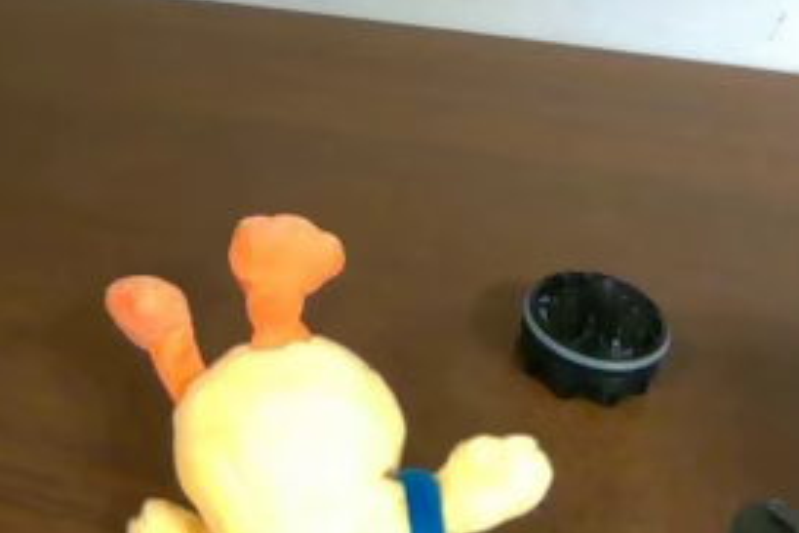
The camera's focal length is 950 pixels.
Query: Would the small black round cap at (x=598, y=335) have to move rightward in the picture to reach its centre?
Result: no
Query: Is the small black round cap at (x=598, y=335) neither right of the centre nor in the exact middle of the photo?
Result: no
